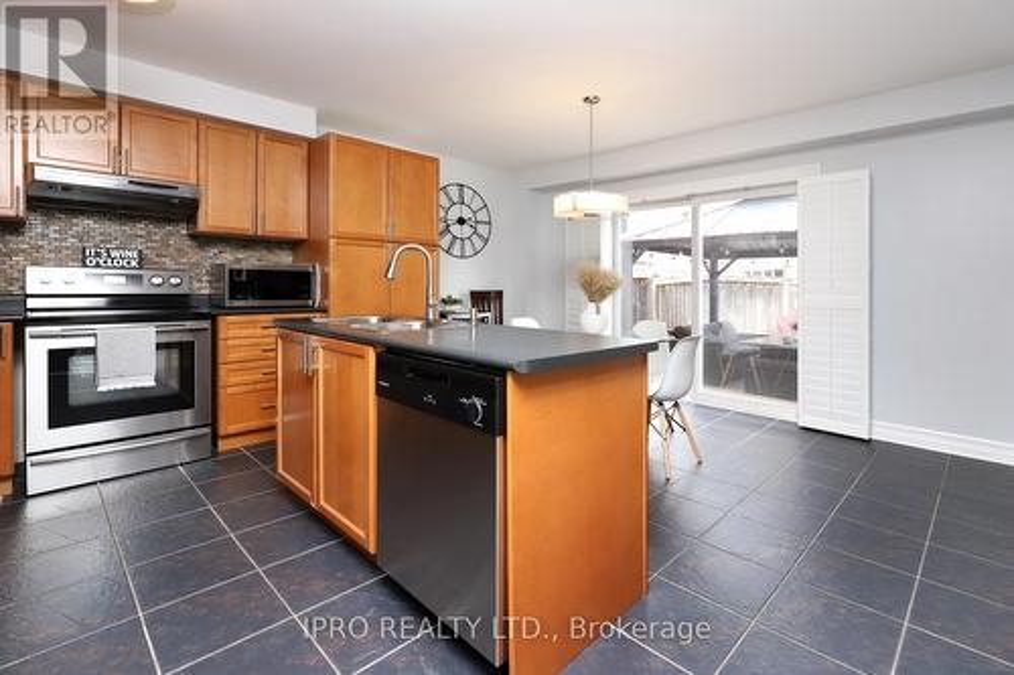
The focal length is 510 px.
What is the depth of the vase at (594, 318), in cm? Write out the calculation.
Edges: (592, 302), (592, 333)
True size ≈ 22.9 cm
Size in pixels = 333 - 302 = 31 px
Distance = focal length × true size / size in pixels = 510 × 22.9 / 31 = 376.7 cm
